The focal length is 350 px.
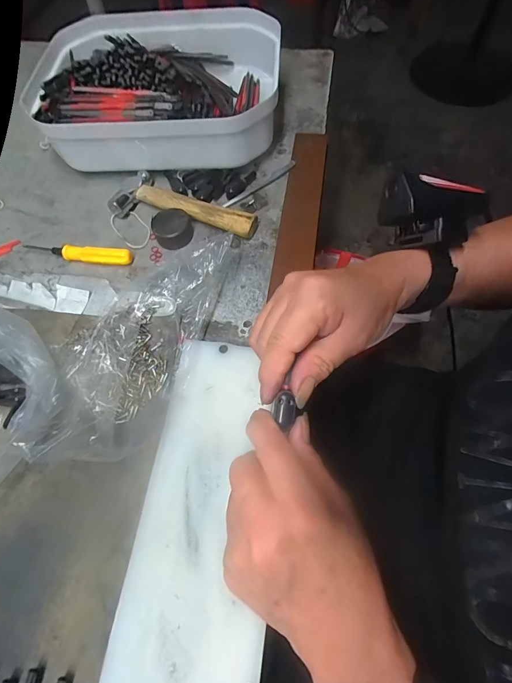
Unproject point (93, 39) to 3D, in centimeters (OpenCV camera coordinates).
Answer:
(-20.2, -37.5, 43.3)

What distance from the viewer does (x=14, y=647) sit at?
225 mm

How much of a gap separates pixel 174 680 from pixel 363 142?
1.632 metres

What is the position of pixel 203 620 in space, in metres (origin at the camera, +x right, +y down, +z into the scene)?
(-0.033, 0.173, 0.219)

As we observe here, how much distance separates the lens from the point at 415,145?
1.404m

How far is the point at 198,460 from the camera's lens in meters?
0.262

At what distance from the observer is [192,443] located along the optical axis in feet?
0.877

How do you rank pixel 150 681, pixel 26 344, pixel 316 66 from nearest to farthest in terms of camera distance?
pixel 150 681 < pixel 26 344 < pixel 316 66

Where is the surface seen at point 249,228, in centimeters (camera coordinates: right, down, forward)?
(-0.6, -11.3, 34.9)

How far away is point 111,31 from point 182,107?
0.493 ft

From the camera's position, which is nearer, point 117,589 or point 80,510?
point 117,589

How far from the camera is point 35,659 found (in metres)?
0.220

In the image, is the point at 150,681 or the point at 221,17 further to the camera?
the point at 221,17

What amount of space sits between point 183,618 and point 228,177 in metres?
0.396

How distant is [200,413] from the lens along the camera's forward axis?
0.906 ft

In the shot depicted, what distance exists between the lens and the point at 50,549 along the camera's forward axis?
0.249 metres

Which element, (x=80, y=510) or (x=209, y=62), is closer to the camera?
(x=80, y=510)

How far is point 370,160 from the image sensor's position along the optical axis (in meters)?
1.408

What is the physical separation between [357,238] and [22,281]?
110.4cm

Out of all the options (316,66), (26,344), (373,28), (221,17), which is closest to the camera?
(26,344)

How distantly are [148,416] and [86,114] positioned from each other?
33.4cm

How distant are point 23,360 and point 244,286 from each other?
0.637 ft

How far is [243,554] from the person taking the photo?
16.3cm
